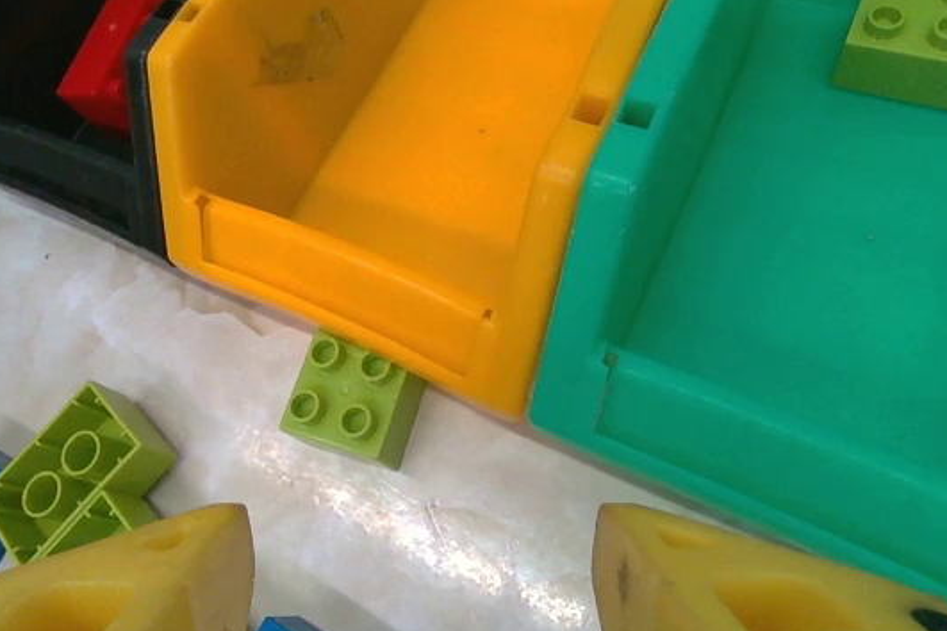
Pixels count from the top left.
Question: Robot, is the green bin seen at (776, 303) under 30 centimeters from your finger tips? Answer yes or no.
Answer: Yes.

Question: Robot, is the orange bin seen at (437, 54) under 10 centimeters from your finger tips? Answer yes or no.
Answer: No.

Question: Robot, is the black bin seen at (29, 134) under 47 centimeters from your finger tips? Answer yes or no.
Answer: Yes.

